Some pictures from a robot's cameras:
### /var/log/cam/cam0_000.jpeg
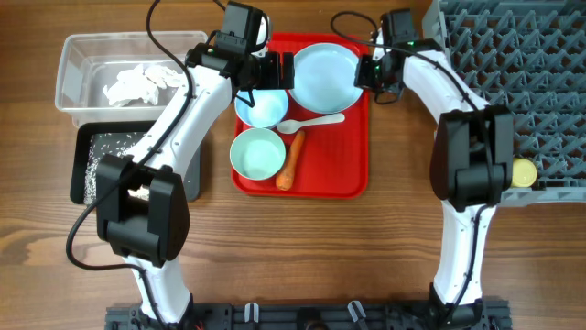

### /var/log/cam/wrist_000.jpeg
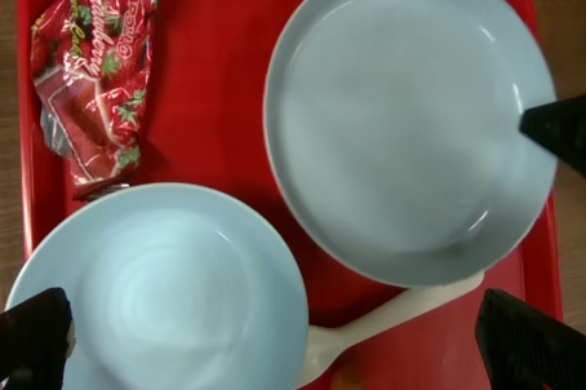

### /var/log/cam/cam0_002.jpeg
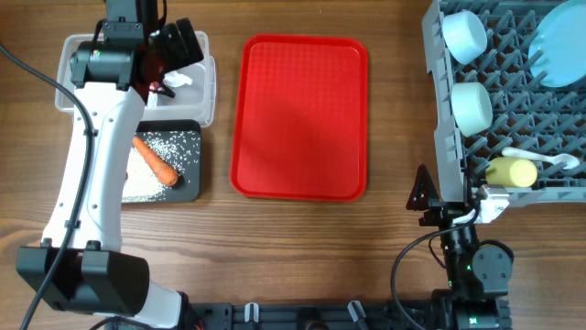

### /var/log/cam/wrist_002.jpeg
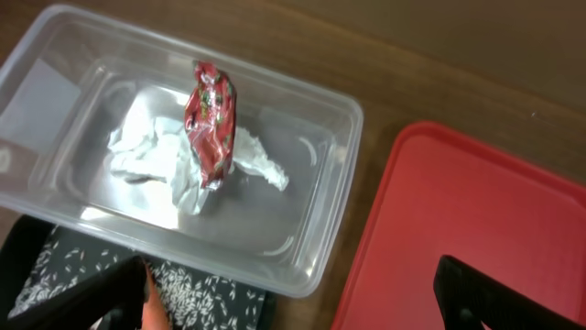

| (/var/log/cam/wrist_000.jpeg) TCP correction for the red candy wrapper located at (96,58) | left: 3.4 in, up: 1.1 in |
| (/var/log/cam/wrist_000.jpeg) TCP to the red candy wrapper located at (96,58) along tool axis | 5.2 in |
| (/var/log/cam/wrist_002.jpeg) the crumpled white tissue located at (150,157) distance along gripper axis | 8.9 in |
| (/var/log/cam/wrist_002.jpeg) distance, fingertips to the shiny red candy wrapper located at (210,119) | 9.5 in |
